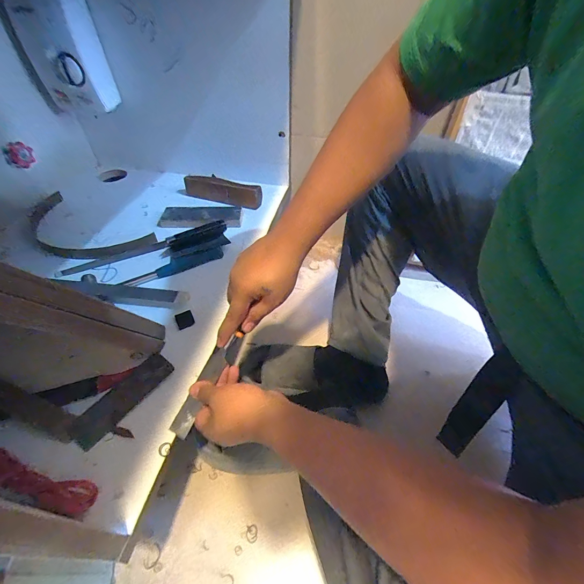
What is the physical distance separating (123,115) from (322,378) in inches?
34.20

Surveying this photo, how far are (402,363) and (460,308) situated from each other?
0.727ft

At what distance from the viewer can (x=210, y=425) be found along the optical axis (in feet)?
1.12

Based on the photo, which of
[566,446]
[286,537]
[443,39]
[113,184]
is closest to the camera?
[566,446]

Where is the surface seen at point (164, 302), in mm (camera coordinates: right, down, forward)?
(-215, 18, 509)

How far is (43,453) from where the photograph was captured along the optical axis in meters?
0.36

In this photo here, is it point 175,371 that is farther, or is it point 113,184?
point 113,184

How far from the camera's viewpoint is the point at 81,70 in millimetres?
648

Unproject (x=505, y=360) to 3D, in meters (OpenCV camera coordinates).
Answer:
(0.225, 0.072, 0.317)

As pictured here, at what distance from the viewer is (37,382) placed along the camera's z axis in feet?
1.34

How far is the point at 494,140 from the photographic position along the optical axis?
0.54 m

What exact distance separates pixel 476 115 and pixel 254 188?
1.486ft

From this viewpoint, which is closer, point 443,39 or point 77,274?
point 443,39

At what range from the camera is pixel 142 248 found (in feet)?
2.03

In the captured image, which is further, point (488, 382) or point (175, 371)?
point (175, 371)

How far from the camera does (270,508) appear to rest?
46.3 cm

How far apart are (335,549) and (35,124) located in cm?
103.5

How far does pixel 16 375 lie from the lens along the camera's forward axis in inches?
16.02

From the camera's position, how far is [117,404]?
1.308ft

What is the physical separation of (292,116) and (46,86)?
0.54 meters

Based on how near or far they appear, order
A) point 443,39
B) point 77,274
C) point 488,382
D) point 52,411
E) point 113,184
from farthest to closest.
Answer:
point 113,184, point 77,274, point 52,411, point 488,382, point 443,39

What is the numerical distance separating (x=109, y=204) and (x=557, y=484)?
1039mm

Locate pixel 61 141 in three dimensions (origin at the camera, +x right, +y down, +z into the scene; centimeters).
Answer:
(-61.3, -40.0, 80.4)
